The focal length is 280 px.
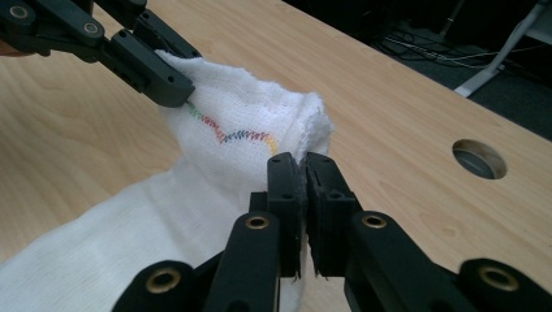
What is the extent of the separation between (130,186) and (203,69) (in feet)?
0.436

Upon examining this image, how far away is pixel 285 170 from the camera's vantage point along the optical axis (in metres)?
0.084

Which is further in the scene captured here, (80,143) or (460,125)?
(460,125)

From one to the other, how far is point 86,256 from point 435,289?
20.4 centimetres

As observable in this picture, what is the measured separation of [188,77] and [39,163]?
0.176m

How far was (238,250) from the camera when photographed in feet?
0.187

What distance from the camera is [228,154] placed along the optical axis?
4.41 inches

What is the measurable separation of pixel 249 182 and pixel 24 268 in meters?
0.170

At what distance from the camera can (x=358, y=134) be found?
0.276 metres

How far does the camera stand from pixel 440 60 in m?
1.655

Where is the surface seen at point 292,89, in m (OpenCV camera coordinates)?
(0.018, -0.073, 0.312)

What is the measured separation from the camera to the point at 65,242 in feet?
0.607

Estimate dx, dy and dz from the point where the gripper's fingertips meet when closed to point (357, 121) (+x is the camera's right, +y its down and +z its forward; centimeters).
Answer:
(7.4, -4.1, 17.5)

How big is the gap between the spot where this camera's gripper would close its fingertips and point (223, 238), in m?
0.109

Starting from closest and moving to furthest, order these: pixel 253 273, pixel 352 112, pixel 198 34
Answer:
1. pixel 253 273
2. pixel 352 112
3. pixel 198 34

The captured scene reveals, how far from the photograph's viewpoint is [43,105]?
0.264 meters

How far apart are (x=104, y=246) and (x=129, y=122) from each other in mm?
119

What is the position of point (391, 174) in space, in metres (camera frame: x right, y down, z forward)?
(0.101, 0.017, 0.247)

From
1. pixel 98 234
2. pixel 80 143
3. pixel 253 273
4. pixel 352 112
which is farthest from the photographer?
pixel 352 112

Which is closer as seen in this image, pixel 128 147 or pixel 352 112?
pixel 128 147

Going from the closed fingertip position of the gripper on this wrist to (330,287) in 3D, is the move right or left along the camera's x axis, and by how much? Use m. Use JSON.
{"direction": "right", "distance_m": 0.026}

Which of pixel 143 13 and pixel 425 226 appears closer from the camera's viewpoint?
pixel 143 13

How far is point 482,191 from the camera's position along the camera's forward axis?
24.3cm

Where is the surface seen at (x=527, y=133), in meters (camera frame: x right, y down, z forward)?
(0.268, -0.024, 0.298)

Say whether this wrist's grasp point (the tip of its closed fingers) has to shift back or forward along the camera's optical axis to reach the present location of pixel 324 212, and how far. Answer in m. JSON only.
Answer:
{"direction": "back", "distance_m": 0.041}

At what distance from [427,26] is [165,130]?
80.51 inches

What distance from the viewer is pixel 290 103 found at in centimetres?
11.0
